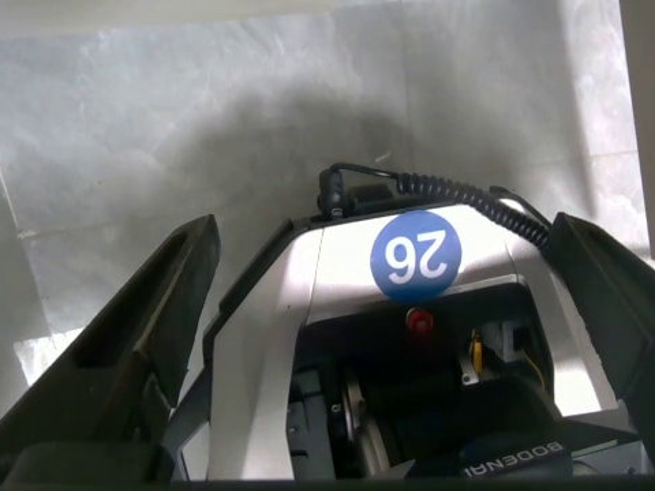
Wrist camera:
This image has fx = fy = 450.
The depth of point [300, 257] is 17.4 in.
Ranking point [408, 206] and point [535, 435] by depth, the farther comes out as point [408, 206].
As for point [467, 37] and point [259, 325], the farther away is point [467, 37].
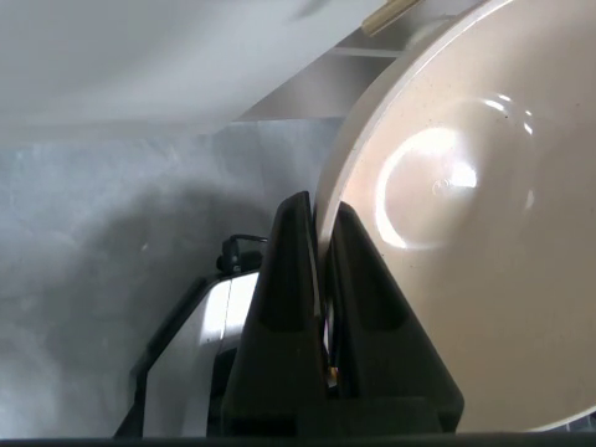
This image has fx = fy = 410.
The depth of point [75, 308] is 26.3 in.
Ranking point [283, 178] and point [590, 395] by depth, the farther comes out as point [283, 178].
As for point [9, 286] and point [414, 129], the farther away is point [9, 286].
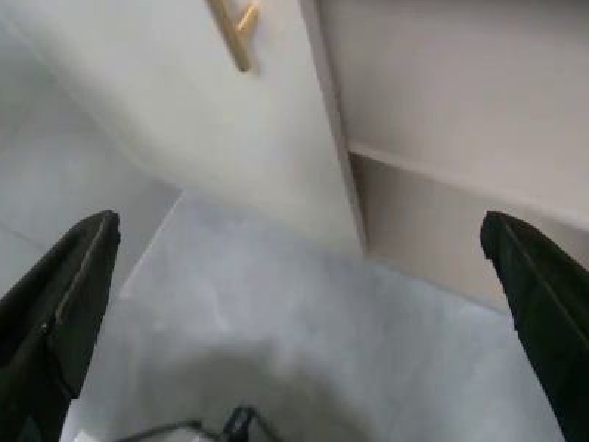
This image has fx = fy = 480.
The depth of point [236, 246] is 37.0 in.
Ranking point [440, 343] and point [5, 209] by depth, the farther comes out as point [440, 343].
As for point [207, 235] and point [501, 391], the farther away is point [207, 235].
